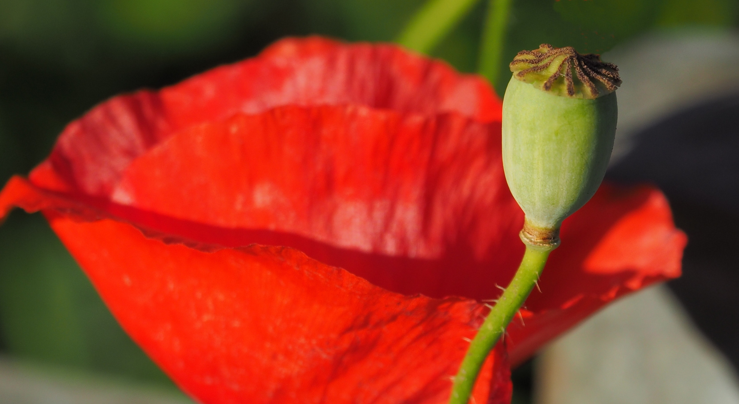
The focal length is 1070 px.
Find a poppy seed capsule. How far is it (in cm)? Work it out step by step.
Position in the image: (557, 135)
Edges: (542, 246), (569, 46)
Size in the image = sqrt((569 - 542)^2 + (246 - 46)^2) = 202 px
Physical size: about 1.8 cm
Distance = focal length * physical size / size in the image = 1070 * 1.8 / 202 = 9.5 cm
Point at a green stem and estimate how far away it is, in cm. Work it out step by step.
Position in the image: (498, 321)
Edges: (449, 403), (542, 247)
Size in the image = sqrt((542 - 449)^2 + (403 - 247)^2) = 182 px
Physical size: about 1.7 cm
Distance = focal length * physical size / size in the image = 1070 * 1.7 / 182 = 10.0 cm
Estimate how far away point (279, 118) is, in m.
0.126
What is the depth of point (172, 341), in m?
0.132
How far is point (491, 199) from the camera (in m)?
0.133
